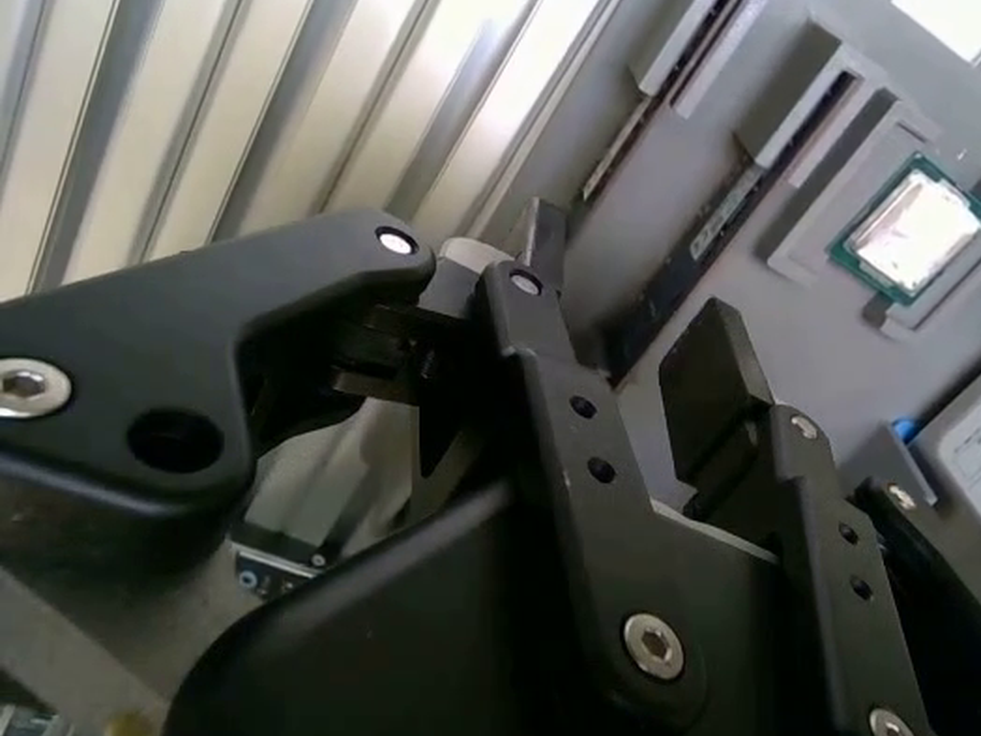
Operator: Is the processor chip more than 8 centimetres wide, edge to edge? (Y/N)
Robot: N
